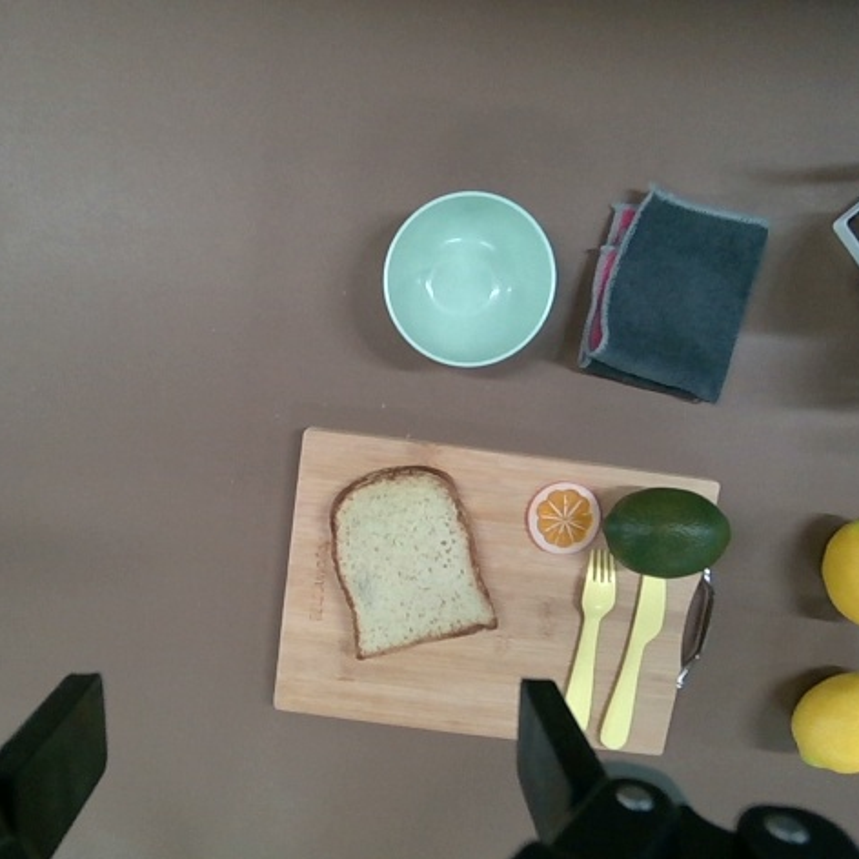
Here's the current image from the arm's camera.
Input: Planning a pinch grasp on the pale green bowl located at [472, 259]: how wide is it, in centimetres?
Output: The real width of the pale green bowl located at [472, 259] is roughly 12.2 centimetres.
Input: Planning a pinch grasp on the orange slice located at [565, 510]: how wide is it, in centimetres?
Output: The real width of the orange slice located at [565, 510] is roughly 5.7 centimetres.
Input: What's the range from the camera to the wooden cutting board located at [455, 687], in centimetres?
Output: From where the picture was taken, the wooden cutting board located at [455, 687] is about 58.6 centimetres away.
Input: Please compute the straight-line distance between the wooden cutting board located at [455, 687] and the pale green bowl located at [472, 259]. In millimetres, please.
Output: The Euclidean distance from the wooden cutting board located at [455, 687] to the pale green bowl located at [472, 259] measures 347 millimetres.
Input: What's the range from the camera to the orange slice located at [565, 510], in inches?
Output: In camera coordinates, the orange slice located at [565, 510] has a depth of 21.9 inches.
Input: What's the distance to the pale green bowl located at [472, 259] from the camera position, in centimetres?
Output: Measured from the camera, the pale green bowl located at [472, 259] is 53.3 centimetres away.
